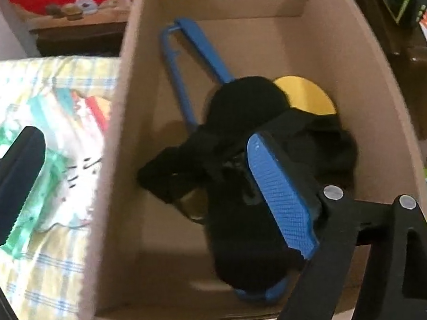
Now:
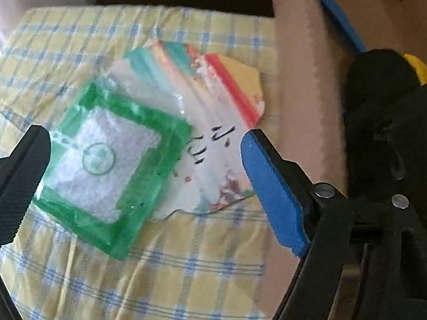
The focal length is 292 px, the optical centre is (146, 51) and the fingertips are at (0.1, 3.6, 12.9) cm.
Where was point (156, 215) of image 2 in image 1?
[41, 227]
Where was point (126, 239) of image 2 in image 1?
[20, 244]
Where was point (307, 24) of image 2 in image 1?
[128, 72]
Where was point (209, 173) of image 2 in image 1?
[79, 195]
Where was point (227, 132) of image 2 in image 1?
[94, 162]
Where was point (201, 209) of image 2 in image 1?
[73, 223]
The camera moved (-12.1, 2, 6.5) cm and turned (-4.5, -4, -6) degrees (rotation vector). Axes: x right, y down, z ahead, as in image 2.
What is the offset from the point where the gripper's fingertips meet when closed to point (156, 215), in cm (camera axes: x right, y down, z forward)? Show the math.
Same point in image 1: (41, 227)
Lens distortion: too large to triangulate
Depth ≈ 21.7 cm
Right of the camera ≈ 0.8 cm
Down from the camera ≈ 13.8 cm
From the fingertips = (right, down, depth) − fingertips = (0.8, 13.8, 21.7) − (0.1, 3.6, 12.9) = (0.7, 10.2, 8.8) cm
Is that point where the fingertips would close? no
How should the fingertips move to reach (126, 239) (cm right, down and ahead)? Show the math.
Same point in image 1: (20, 244)
Lens distortion: too large to triangulate
Depth ≈ 20.2 cm
Right of the camera ≈ -1.6 cm
Down from the camera ≈ 15.4 cm
From the fingertips = (right, down, depth) − fingertips = (-1.6, 15.4, 20.2) − (0.1, 3.6, 12.9) = (-1.7, 11.8, 7.3) cm
Is that point where the fingertips would close? no
